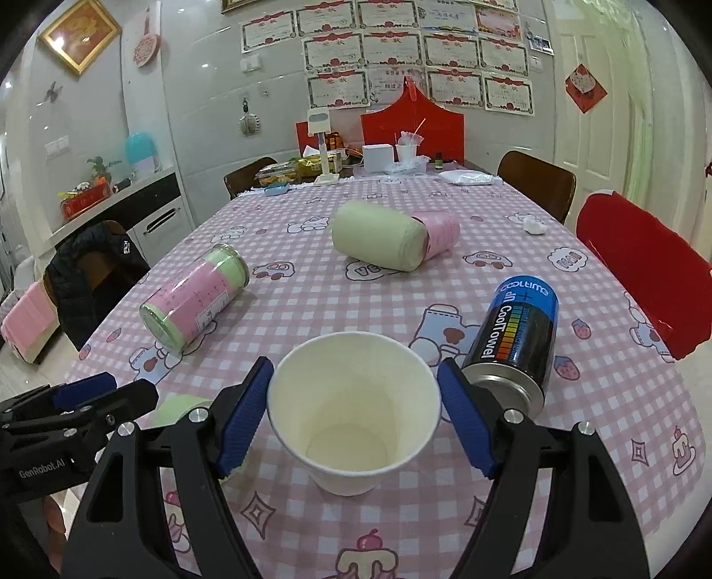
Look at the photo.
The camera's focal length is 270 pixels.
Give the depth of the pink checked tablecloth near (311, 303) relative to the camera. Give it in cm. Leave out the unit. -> 30.8
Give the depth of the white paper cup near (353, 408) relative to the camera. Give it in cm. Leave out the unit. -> 14.8
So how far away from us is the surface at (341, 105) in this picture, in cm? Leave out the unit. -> 105.2
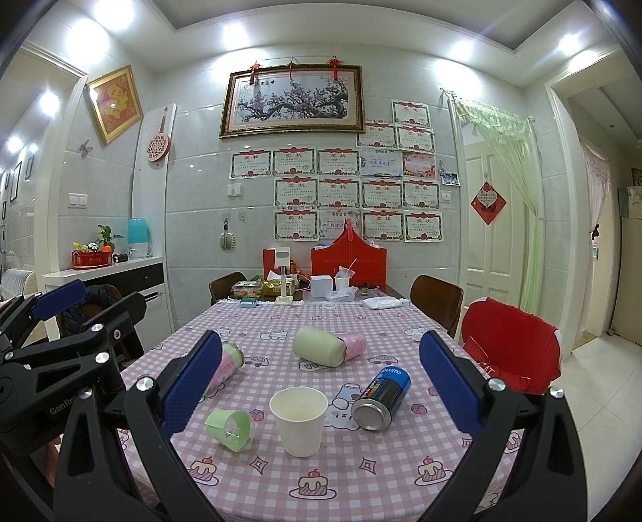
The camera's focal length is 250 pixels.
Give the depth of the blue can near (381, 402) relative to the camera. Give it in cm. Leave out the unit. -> 30.4
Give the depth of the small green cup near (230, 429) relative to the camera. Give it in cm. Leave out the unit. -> 27.0
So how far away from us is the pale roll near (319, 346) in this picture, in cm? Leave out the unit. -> 50.9
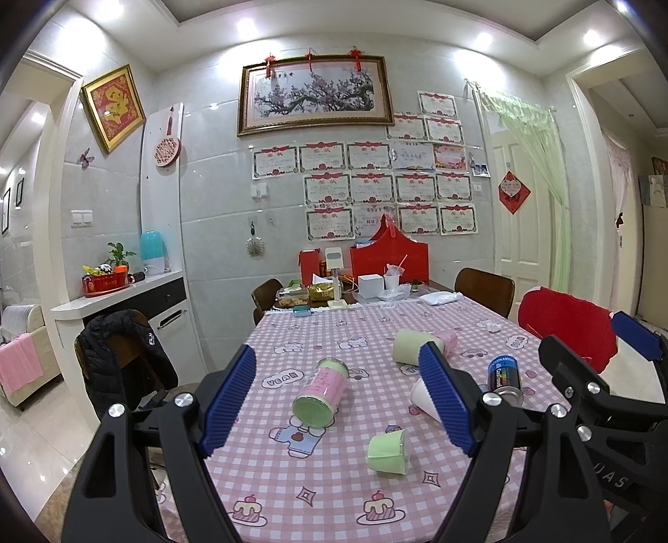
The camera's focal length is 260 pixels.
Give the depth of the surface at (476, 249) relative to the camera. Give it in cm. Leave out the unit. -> 154.0
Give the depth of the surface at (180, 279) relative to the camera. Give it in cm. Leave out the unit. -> 144.1
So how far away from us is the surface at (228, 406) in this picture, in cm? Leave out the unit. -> 8.0
